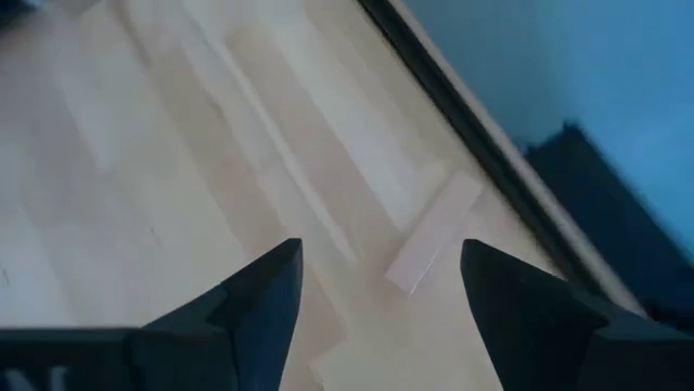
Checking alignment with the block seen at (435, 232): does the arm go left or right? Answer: Right
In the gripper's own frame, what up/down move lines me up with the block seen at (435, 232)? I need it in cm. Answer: Down: 9.8 cm
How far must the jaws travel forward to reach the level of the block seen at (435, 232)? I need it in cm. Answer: 21.5 cm
